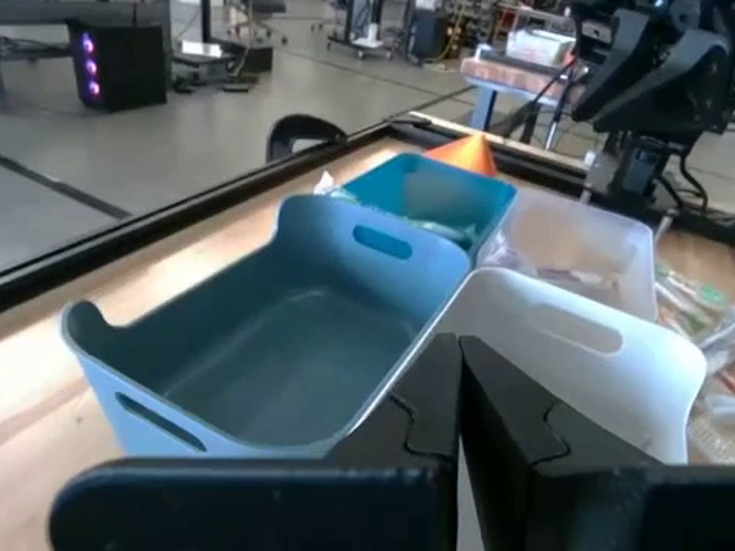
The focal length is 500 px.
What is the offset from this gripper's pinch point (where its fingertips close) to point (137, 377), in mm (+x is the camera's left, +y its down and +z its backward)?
(143, 35, -169)

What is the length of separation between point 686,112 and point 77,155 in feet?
9.44

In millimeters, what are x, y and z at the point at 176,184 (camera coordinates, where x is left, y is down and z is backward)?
(917, -441, -2489)

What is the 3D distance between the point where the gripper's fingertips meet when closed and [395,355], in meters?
0.24

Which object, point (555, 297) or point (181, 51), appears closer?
point (555, 297)

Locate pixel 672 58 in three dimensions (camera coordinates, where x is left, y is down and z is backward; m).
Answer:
(-0.190, -0.135, -0.292)

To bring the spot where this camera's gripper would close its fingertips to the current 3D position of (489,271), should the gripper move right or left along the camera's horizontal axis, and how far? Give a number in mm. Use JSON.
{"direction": "right", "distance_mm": 57}

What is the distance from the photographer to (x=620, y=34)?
1.044ft

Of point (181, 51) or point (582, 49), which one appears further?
point (181, 51)

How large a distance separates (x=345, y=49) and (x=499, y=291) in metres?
6.22

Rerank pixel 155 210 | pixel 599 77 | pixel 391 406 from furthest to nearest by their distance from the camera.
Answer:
pixel 155 210, pixel 599 77, pixel 391 406

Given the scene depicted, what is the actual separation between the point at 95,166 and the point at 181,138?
59.4 centimetres

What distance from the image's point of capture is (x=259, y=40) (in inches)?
198.35

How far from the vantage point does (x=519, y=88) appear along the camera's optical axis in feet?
5.39

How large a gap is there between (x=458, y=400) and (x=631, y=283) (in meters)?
0.42

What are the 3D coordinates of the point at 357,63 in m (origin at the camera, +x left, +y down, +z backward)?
(0.098, -2.306, -5.428)

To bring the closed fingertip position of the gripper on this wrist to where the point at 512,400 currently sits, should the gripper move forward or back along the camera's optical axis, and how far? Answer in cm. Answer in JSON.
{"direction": "back", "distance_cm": 3.5}

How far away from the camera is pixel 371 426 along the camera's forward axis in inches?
2.62

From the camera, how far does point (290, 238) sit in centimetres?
36.7

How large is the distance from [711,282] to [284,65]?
508.4cm

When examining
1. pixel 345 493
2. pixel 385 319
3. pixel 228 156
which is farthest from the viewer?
pixel 228 156

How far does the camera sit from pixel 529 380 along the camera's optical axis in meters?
0.08

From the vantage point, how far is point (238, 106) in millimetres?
3679

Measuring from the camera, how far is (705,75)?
28.5 cm

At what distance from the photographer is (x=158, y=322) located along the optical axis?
28.2cm

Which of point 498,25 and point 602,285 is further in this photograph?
point 498,25

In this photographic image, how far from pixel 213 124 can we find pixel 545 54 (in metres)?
2.22
